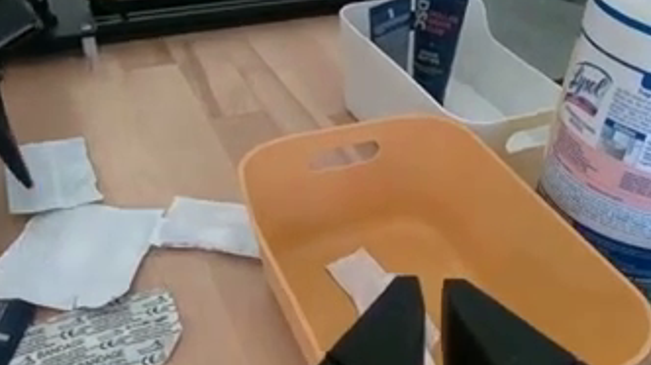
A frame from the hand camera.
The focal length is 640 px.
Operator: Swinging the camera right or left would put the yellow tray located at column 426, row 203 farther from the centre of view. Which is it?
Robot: Left
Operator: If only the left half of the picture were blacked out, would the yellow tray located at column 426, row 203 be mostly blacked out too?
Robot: No
